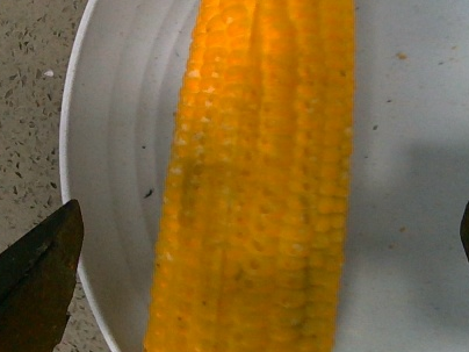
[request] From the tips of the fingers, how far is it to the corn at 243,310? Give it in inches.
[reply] 1.0 inches.
